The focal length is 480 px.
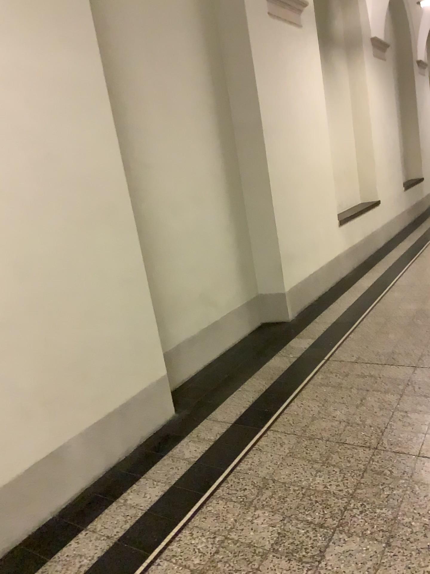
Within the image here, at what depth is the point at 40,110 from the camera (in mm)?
2314

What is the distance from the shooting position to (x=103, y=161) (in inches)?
105

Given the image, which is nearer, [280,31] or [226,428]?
[226,428]

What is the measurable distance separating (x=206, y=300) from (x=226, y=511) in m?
2.01

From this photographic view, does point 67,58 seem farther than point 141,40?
No

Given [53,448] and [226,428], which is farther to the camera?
[226,428]

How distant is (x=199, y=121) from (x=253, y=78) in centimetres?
69

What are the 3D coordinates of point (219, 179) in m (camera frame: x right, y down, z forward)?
(0.05, -0.88, 4.16)

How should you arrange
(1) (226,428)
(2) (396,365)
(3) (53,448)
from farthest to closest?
1. (2) (396,365)
2. (1) (226,428)
3. (3) (53,448)

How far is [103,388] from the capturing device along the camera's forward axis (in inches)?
104

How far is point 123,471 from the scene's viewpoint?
259 centimetres

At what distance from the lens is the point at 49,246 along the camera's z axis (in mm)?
2344

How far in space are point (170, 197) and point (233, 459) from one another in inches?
76.2

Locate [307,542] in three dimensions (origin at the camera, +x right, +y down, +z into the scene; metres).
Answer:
(0.37, 1.03, 1.88)

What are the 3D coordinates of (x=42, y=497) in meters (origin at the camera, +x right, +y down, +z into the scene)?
(-0.82, 1.04, 2.29)

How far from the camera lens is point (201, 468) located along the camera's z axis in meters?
2.48

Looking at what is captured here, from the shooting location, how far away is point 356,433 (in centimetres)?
256

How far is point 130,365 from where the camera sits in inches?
111

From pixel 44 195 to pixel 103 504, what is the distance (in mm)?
1540

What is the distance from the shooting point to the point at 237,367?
12.2ft

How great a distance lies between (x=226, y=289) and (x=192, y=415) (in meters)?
1.40

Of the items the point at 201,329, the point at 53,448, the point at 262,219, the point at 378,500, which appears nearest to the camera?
the point at 378,500

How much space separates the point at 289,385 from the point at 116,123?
2.10 metres
